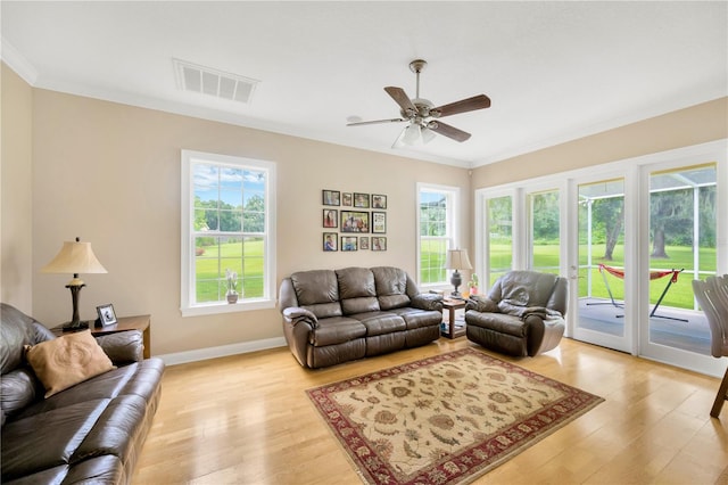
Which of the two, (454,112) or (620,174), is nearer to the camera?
(454,112)

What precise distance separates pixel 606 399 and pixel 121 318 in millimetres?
4650

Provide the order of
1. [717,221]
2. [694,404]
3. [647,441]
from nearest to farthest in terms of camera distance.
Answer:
[647,441], [694,404], [717,221]

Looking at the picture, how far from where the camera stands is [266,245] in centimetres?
387

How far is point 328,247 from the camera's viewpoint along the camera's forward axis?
425 cm

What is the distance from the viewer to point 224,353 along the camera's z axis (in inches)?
139

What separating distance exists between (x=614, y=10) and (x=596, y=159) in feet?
8.13

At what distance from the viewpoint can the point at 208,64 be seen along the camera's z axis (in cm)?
257

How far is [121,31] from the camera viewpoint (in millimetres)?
2154

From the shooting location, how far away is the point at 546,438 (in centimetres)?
205

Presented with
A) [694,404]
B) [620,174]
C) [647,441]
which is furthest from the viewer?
[620,174]

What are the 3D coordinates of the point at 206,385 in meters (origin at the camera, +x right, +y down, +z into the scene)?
(-1.51, 1.37, 2.82)

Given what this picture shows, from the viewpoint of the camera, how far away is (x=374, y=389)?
271 cm

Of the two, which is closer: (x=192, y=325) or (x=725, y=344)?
(x=725, y=344)

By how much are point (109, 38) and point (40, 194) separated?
1664 millimetres

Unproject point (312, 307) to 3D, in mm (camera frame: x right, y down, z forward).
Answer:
(-644, 814, 3664)

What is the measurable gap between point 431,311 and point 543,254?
2.09 meters

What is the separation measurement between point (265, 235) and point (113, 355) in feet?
6.55

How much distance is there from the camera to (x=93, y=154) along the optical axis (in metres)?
2.99

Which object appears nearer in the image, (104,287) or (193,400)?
(193,400)

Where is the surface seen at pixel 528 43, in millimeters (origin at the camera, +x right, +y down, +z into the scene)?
(1272, -1536, 2279)

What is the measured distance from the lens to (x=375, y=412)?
2.35 m

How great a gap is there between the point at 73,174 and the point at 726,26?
5567mm
